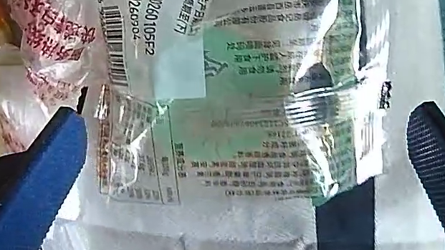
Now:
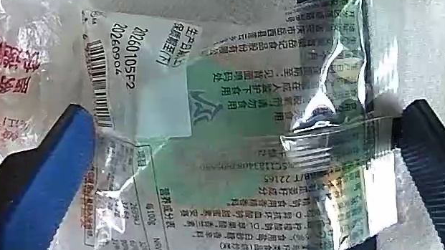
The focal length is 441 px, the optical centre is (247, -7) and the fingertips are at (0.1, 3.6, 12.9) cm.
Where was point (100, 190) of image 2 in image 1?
[116, 144]
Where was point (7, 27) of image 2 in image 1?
[69, 5]
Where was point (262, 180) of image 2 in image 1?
[266, 135]
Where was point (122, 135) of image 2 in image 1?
[138, 95]
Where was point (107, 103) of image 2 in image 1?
[123, 64]
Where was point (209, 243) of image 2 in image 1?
[216, 190]
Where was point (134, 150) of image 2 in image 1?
[151, 109]
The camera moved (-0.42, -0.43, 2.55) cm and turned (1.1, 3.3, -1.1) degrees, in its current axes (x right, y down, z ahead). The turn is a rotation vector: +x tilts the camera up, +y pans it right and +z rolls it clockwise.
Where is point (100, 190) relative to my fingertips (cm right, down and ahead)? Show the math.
Same point in image 1: (116, 144)
Lens distortion: too large to triangulate
Depth by eye ≈ 11.7 cm
Right of the camera ≈ -4.4 cm
Down from the camera ≈ 5.9 cm
From the fingertips = (right, down, depth) - fingertips = (-4.4, 5.9, 11.7) - (0.1, 3.6, 12.9) = (-4.5, 2.3, -1.2) cm
Between the fingers? no
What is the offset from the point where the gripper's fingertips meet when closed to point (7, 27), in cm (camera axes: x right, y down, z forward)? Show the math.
Same point in image 1: (69, 5)
Lens distortion: too large to triangulate
Depth by eye ≈ 11.5 cm
Right of the camera ≈ -7.0 cm
Down from the camera ≈ 1.0 cm
From the fingertips = (right, down, depth) - fingertips = (-7.0, 1.0, 11.5) - (0.1, 3.6, 12.9) = (-7.1, -2.6, -1.4) cm
Between the fingers? no
